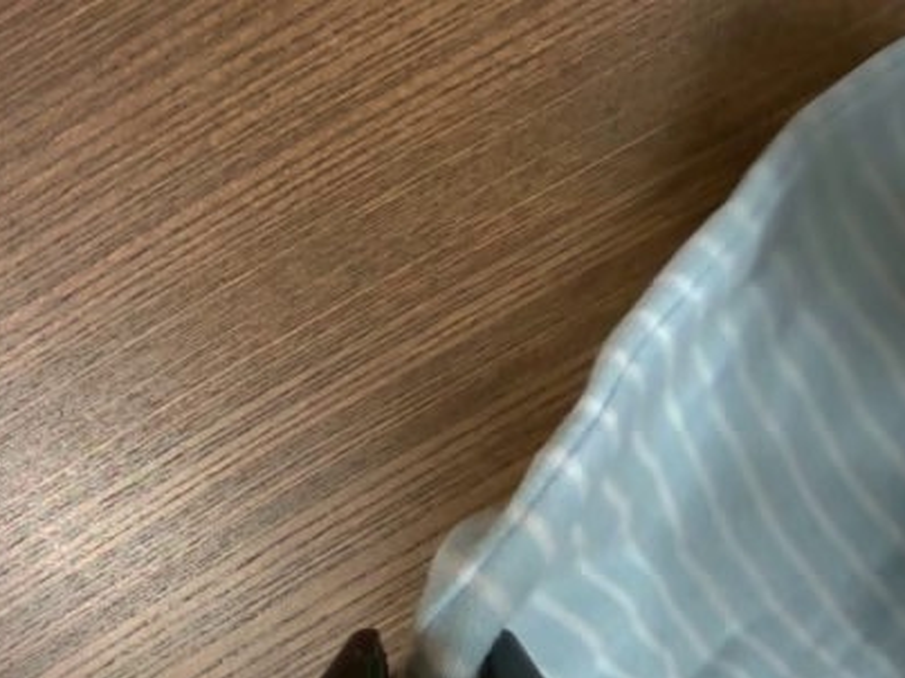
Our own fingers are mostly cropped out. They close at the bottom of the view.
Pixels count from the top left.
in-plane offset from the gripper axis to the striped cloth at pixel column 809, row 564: Right by 8 centimeters / down by 2 centimeters.
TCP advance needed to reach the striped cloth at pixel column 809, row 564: 5 centimeters.
